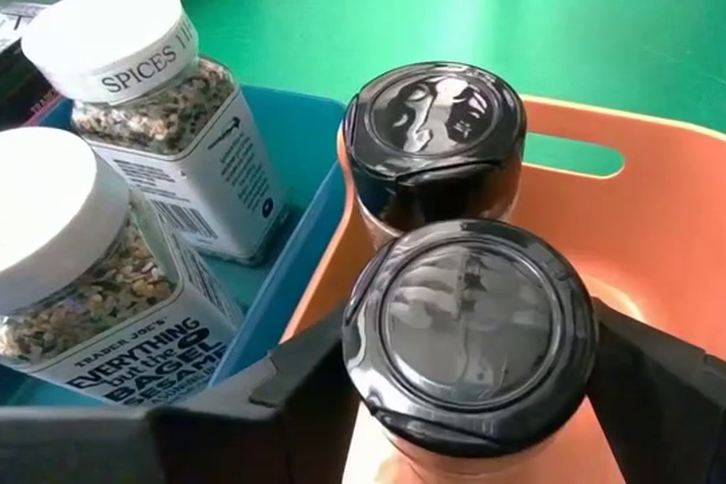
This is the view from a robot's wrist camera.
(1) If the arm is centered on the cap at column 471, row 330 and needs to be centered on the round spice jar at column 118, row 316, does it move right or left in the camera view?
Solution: left
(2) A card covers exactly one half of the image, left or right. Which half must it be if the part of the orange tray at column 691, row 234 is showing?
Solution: left
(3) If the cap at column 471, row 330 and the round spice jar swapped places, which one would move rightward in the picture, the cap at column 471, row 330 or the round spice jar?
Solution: the round spice jar
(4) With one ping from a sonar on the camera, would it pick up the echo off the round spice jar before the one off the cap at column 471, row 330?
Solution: no
